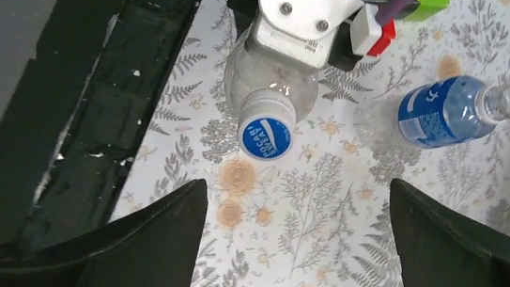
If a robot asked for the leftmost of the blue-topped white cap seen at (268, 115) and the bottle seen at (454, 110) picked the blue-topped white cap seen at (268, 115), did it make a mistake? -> No.
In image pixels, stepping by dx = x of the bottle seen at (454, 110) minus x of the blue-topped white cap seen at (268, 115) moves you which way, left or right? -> Right.
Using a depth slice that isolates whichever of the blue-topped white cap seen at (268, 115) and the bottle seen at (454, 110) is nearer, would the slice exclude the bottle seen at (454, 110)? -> Yes.
